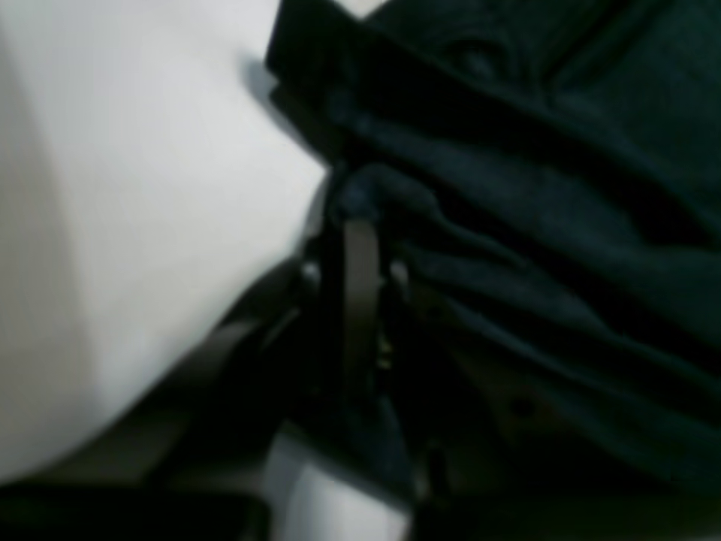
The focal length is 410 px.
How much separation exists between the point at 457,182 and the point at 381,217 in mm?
28

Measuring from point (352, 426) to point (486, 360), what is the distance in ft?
0.174

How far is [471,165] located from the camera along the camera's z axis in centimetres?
13.9

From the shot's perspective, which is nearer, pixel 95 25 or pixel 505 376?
pixel 505 376

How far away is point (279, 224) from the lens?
0.415 feet

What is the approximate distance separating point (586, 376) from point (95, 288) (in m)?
0.156

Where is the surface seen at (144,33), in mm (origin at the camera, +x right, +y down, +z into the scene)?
(-68, -74, 125)

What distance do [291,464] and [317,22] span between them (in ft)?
0.420

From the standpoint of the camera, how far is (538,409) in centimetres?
6.2

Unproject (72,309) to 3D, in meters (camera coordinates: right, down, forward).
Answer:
(-0.083, 0.011, 0.114)

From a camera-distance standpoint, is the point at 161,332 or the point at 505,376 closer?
the point at 505,376

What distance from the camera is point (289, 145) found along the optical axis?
12.9 cm

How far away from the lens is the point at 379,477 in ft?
0.380

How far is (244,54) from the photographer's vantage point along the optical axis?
0.130 m

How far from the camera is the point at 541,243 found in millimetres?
137

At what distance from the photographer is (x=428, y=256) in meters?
0.130

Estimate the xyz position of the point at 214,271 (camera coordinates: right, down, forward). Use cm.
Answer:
(-4.4, 0.0, 12.2)

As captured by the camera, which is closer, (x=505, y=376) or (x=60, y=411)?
(x=505, y=376)

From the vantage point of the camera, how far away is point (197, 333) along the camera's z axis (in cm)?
11.9

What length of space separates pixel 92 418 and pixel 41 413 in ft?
0.045

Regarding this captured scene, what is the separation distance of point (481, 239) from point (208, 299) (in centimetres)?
8.7
